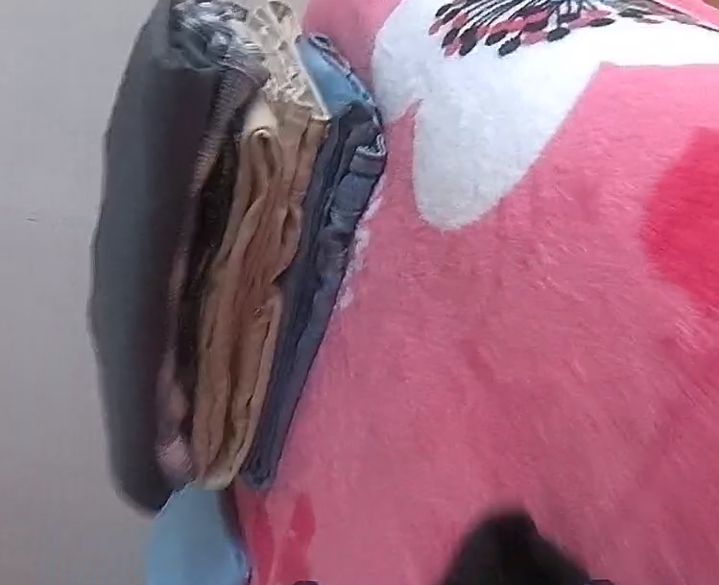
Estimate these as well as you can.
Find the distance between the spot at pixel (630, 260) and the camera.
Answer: 0.5 feet
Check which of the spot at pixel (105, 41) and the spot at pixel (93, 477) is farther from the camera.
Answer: the spot at pixel (93, 477)
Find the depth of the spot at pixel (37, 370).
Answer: 4.5 feet
